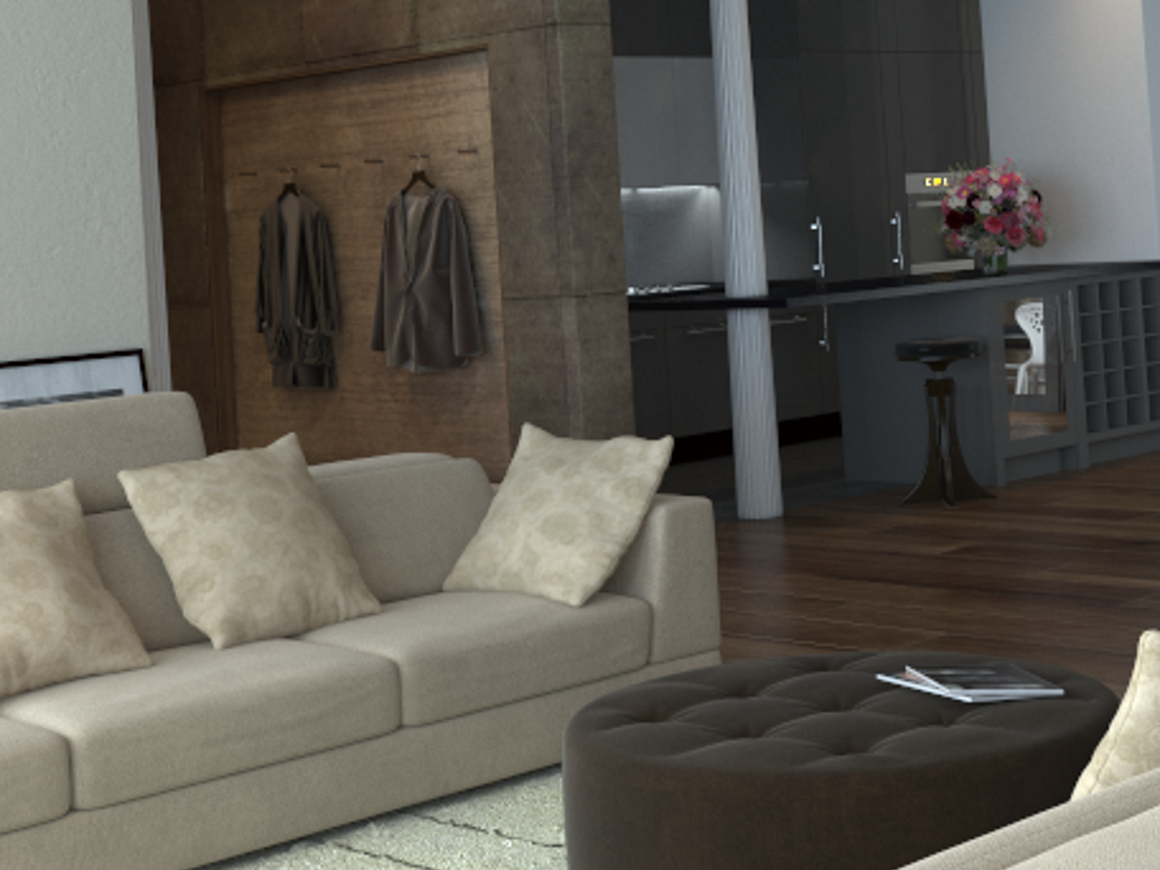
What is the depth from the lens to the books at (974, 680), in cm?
427.3
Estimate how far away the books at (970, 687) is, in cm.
426.7
